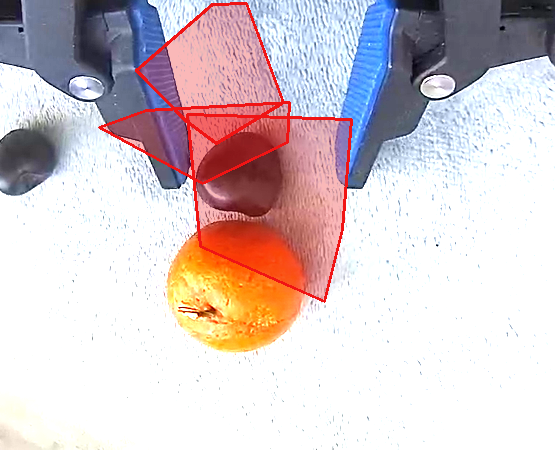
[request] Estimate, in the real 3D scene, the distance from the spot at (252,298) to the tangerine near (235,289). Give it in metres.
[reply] 0.005 meters.
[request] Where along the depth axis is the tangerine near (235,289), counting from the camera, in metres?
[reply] 0.123 meters.
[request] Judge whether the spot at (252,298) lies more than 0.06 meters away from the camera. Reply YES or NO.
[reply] YES.
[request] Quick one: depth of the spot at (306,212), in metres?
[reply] 0.139 meters.
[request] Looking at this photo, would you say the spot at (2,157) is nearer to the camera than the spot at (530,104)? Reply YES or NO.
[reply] NO.
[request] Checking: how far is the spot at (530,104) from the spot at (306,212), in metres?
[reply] 0.073 meters.
